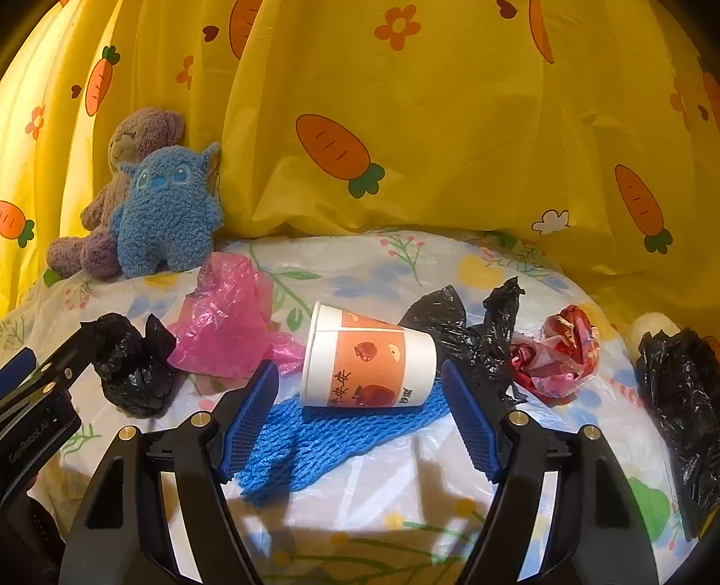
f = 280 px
**From where this photo was taken, how far away is point (445,422)?
A: 18 mm B: 85 mm C: 39 mm D: 184 mm**
D

**Range to point (482,245)?
A: 1286 mm B: 875 mm C: 596 mm D: 405 mm**
D

**delta depth point (233,228) vs point (153,448)?
A: 330 mm B: 220 mm**
A

**Tell me if point (195,251) is nearer to the camera than 900 mm.
A: Yes B: No**
A

